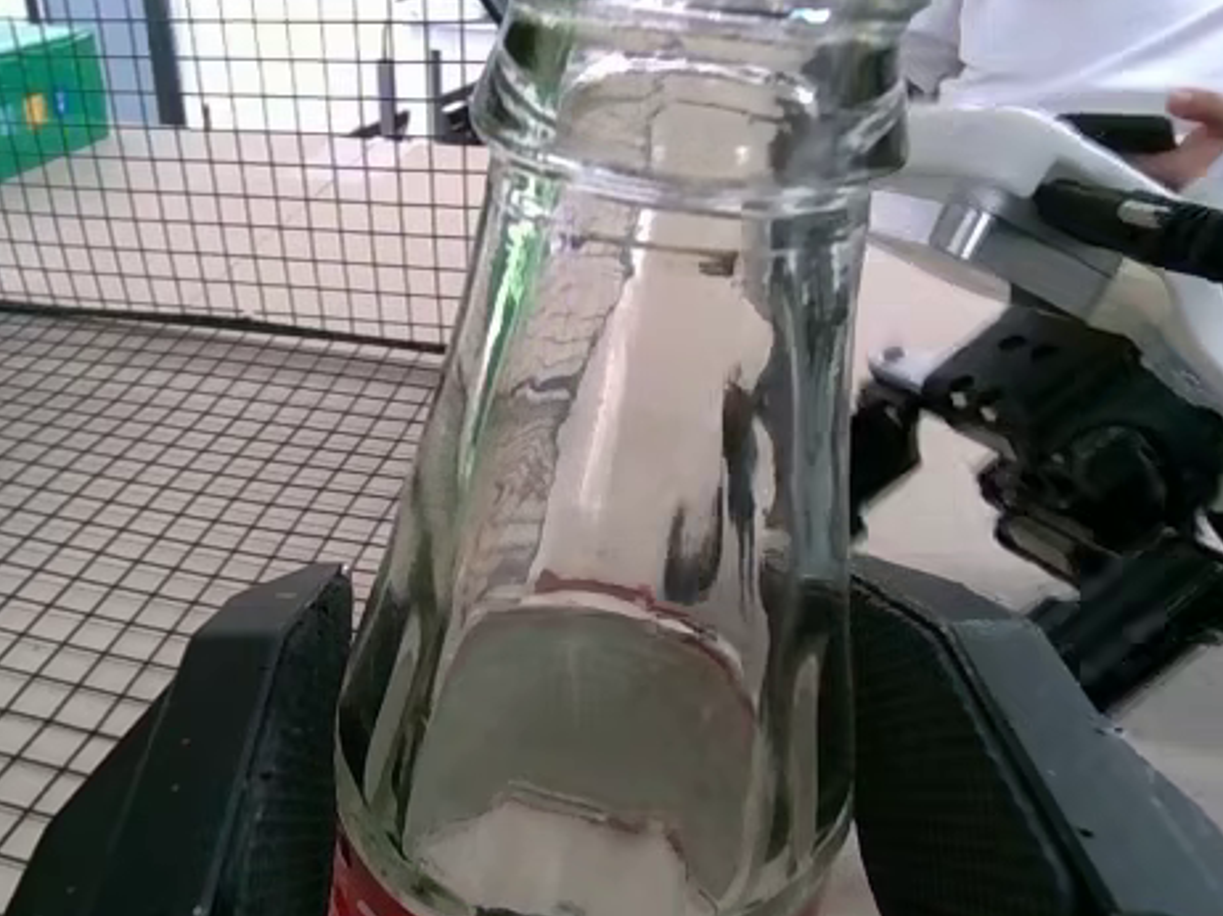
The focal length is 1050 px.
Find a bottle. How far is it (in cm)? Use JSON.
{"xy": [708, 252], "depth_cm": 7.8}
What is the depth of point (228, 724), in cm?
7.2
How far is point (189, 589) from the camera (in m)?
0.29
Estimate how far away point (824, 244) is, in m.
0.08
